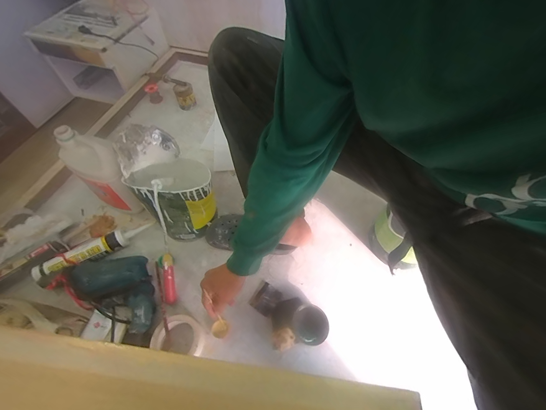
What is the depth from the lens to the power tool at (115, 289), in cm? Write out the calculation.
Edge pixels: (71, 288), (154, 288)
Physical size parallel to the image plane: about 20.5 cm
Size in pixels = 154 - 71 = 83 px
Focal length: about 250 px
Depth = focal length * physical size / size in pixels = 250 * 20.5 / 83 = 61.7 cm
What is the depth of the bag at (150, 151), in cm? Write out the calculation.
Edge pixels: (118, 160), (174, 139)
Physical size parallel to the image plane: about 13.5 cm
Size in pixels = sqrt((174 - 118)^2 + (160 - 139)^2) = 60 px
Depth = focal length * physical size / size in pixels = 250 * 13.5 / 60 = 56.2 cm
